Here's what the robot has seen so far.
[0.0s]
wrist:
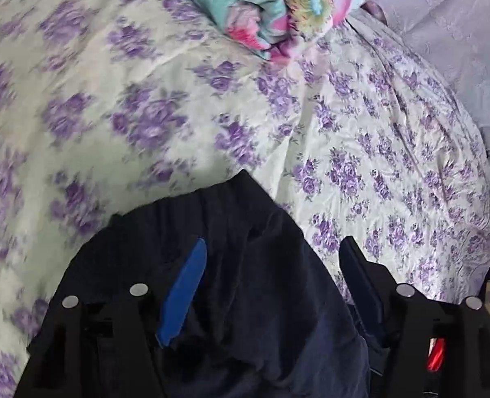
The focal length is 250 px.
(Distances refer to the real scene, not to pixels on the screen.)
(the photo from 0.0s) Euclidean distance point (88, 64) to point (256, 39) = 18.7 cm
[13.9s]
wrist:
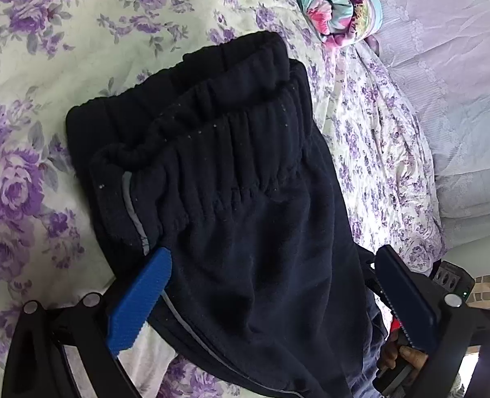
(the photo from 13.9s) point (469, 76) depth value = 48.4 cm
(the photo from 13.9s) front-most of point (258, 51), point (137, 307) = point (137, 307)
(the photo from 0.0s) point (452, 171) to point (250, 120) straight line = 59.9 cm
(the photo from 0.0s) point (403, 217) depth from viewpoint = 40.0 cm
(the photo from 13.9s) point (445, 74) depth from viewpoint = 53.2 cm
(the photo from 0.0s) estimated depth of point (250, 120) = 25.3 cm
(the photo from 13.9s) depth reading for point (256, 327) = 14.0 cm
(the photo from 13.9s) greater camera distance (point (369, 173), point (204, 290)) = point (369, 173)
